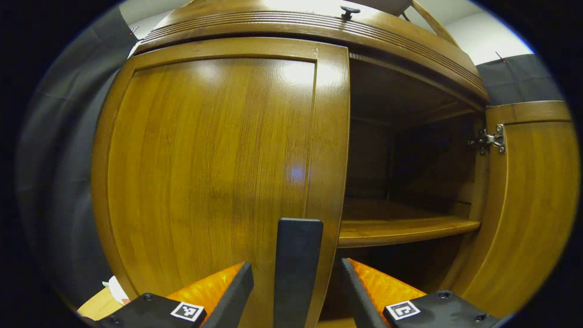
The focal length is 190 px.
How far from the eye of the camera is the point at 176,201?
6.25 inches

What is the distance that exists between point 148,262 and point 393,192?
0.561 m

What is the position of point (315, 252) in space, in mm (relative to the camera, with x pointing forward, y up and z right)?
(140, -82, 20)

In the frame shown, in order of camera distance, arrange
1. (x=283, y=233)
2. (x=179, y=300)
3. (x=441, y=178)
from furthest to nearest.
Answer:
(x=441, y=178) > (x=283, y=233) > (x=179, y=300)

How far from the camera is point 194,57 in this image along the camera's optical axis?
157 mm

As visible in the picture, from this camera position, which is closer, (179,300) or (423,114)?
(179,300)

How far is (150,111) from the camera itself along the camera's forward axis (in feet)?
0.513

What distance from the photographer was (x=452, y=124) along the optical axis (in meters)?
0.254

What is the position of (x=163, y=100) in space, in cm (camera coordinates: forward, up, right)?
(15.7, 7.9, -13.5)

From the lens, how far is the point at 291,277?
0.450 feet

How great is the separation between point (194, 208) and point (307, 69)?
0.609 ft

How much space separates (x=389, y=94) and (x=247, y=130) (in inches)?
9.48

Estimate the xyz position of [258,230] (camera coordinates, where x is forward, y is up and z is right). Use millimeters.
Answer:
(160, -69, -31)

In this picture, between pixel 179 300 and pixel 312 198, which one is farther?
pixel 312 198

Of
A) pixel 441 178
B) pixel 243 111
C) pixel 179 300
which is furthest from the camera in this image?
pixel 441 178

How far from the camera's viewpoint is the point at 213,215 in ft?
0.524

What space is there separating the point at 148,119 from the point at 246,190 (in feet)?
0.468

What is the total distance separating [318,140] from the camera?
0.165m

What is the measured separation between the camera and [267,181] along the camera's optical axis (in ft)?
0.536

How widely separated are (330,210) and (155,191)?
178 mm

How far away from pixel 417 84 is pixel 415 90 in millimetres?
20

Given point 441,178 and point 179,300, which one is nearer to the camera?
point 179,300

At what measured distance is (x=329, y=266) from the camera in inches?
6.12
